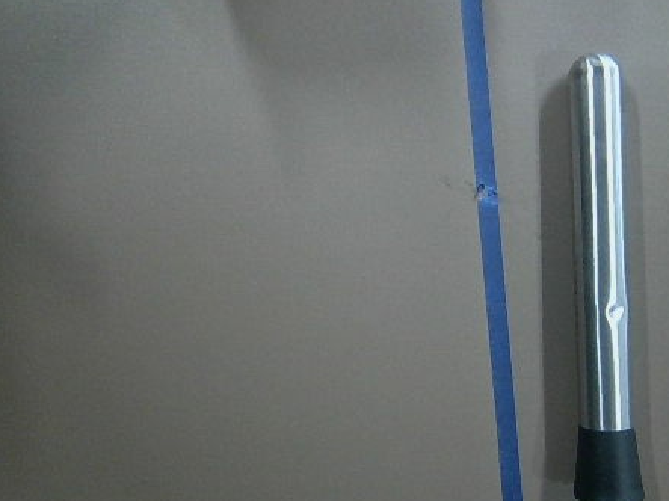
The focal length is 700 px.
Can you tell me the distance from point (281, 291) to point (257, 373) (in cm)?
4.2

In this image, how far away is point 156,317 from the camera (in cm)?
34.7

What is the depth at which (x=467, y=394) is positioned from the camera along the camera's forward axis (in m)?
0.338

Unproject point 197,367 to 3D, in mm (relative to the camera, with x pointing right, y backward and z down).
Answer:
(-67, -347, 57)

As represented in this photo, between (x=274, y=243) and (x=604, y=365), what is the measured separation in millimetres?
166

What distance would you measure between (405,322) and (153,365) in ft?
0.410

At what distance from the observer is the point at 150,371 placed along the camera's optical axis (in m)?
0.348

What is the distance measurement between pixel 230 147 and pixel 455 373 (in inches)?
6.09

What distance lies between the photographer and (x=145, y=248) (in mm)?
347

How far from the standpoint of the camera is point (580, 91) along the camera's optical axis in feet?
1.048

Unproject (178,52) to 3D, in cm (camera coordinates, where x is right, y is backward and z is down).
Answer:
(-7.4, -34.4, -9.5)

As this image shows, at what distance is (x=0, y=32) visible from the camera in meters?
0.350

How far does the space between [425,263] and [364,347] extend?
0.166 feet

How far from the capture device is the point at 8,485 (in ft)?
1.160

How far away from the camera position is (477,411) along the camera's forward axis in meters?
0.338

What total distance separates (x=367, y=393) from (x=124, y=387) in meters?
0.119

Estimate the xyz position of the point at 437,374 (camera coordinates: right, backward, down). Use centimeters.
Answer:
(5.0, -33.9, 6.1)

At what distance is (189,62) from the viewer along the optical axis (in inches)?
13.55
